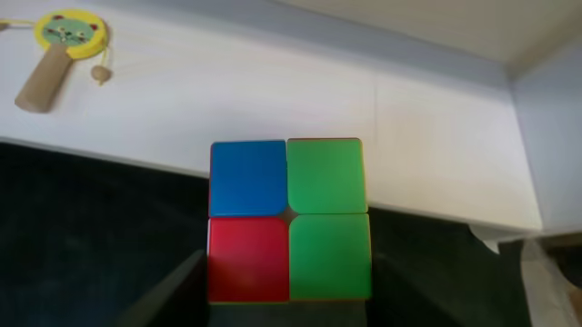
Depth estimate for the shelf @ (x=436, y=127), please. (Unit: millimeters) about 299 mm
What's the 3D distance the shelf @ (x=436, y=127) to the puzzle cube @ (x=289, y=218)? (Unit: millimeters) about 263 mm
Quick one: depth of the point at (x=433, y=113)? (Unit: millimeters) about 304 mm
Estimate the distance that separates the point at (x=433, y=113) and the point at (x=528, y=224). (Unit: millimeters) about 135 mm
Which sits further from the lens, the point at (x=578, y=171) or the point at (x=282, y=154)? the point at (x=578, y=171)
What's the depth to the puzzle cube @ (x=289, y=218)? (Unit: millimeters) about 89 mm
